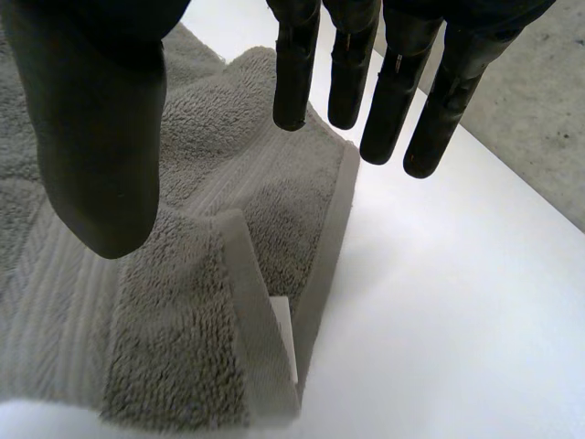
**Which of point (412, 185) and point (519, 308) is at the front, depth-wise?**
Point (519, 308).

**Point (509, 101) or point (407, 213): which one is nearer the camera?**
Point (407, 213).

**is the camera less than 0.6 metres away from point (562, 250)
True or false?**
True.

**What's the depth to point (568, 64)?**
0.47 metres.

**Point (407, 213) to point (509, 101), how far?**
0.32 metres.

